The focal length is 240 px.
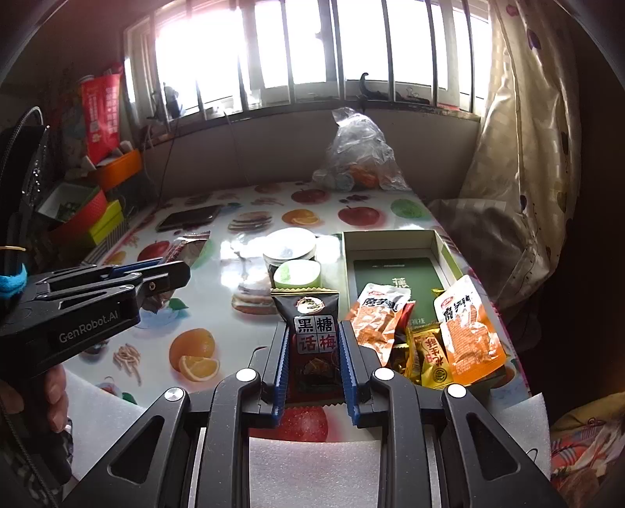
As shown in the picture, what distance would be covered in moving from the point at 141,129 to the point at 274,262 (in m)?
0.79

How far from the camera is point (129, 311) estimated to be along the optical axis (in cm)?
8.8

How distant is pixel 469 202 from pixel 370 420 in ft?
2.27

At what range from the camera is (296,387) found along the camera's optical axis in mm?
101

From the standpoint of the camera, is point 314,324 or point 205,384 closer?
point 314,324

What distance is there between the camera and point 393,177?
1.642ft

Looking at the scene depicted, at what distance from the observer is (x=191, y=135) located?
1.950ft

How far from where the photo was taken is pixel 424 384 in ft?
0.60

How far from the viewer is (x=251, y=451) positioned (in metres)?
0.16

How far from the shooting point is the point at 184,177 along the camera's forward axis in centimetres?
66.1

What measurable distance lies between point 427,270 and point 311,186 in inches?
15.78

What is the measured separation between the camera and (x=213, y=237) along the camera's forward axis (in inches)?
17.64

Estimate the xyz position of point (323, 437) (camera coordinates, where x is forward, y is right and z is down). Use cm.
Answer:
(17.3, 1.0, 15.1)

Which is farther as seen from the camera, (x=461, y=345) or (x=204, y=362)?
(x=204, y=362)

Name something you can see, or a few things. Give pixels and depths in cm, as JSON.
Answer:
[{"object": "open green cardboard box", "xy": [391, 237], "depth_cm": 34.5}, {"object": "shiny orange foil snack packets", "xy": [467, 332], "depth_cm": 18.8}, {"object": "white foam sheet", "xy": [313, 473], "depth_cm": 14.2}]

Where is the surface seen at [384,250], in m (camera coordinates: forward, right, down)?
(0.353, 0.112, -0.024)

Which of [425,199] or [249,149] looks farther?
[425,199]

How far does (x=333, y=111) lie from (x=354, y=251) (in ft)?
1.18
